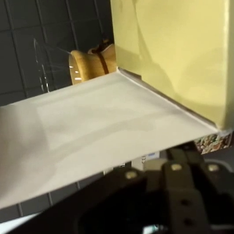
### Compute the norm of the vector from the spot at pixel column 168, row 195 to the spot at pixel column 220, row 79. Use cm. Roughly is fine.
It comes to 7 centimetres.

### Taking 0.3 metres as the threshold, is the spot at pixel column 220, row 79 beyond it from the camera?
no

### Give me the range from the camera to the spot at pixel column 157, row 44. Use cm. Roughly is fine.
Its depth is about 19 centimetres.

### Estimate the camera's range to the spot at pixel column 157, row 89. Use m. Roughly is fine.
0.21 metres.

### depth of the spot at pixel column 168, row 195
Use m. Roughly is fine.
0.10 metres or so.

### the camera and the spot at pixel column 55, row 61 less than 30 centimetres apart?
no

